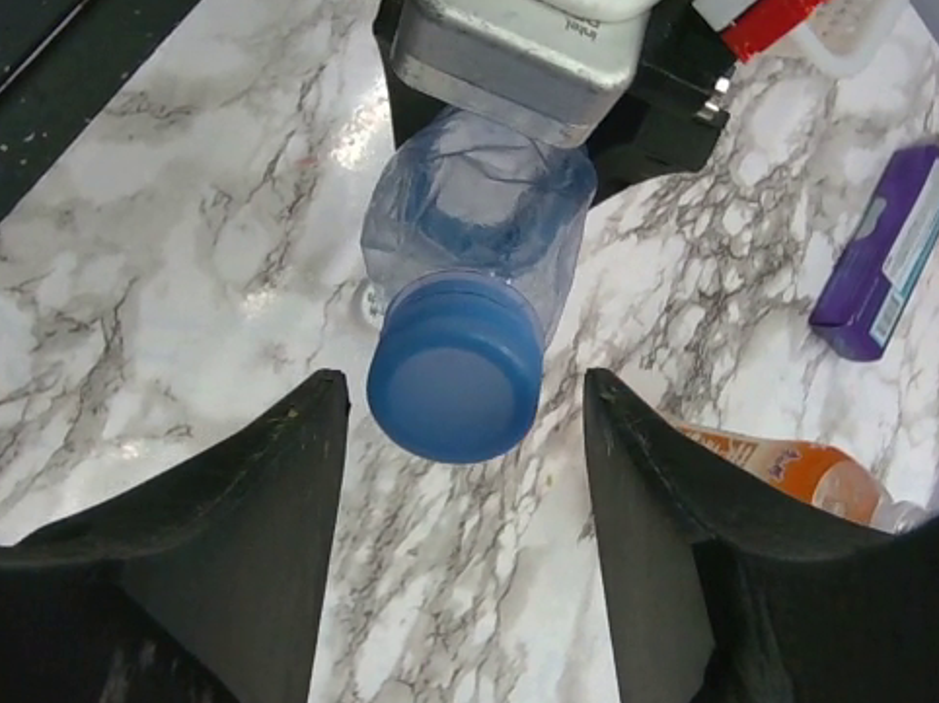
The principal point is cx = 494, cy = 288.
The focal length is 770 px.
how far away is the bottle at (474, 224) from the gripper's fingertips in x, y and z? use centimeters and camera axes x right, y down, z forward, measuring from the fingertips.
(0.2, -3.4, 2.5)
